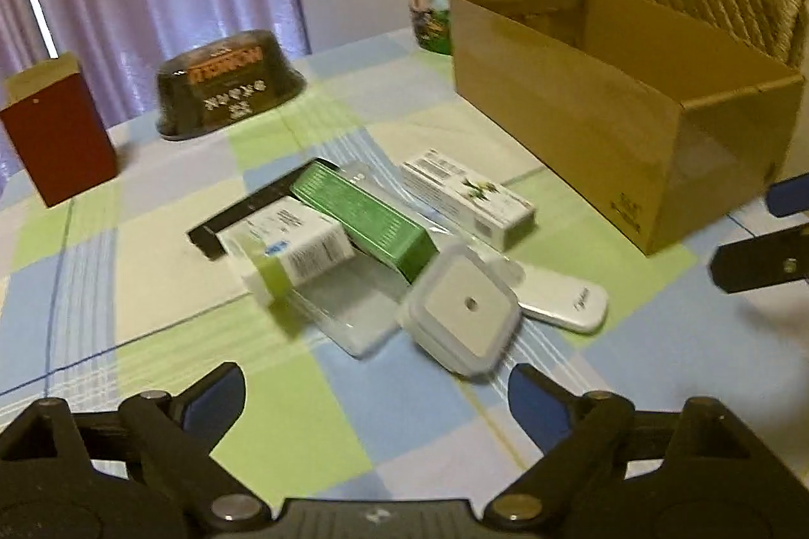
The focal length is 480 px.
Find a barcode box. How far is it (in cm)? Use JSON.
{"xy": [497, 216], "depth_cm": 35.3}
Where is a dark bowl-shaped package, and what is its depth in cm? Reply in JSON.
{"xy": [215, 85], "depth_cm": 55.0}
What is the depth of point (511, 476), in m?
0.233
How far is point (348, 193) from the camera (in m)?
0.335
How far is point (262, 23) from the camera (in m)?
1.415
